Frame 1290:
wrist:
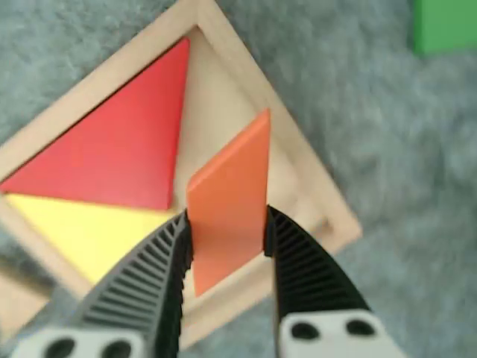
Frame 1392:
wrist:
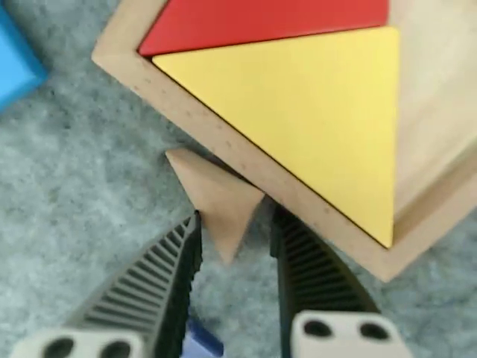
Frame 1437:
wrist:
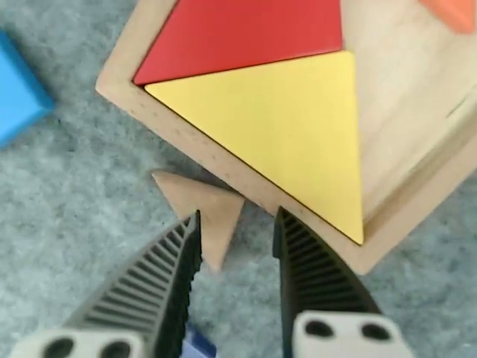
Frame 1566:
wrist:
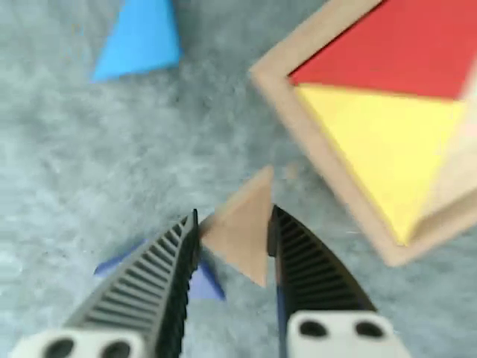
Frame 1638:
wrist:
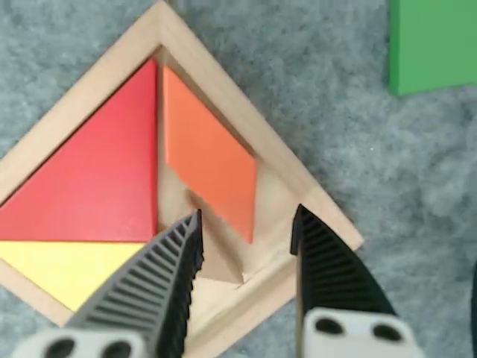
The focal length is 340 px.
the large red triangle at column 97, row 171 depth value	0.119 meters.
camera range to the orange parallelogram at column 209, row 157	0.119 meters.
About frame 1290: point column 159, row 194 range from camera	0.136 meters.
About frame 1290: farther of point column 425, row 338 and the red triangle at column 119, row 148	Point column 425, row 338.
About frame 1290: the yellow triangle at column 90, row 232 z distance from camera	0.142 meters.
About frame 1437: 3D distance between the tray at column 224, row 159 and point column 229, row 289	0.058 meters.
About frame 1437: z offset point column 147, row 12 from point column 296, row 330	0.034 meters.
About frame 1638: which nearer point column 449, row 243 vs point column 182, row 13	Point column 182, row 13.
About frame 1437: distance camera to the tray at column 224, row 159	0.120 meters.
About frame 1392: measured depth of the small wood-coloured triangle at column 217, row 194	0.114 meters.
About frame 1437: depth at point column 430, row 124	0.117 meters.
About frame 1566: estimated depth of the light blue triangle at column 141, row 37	0.117 meters.
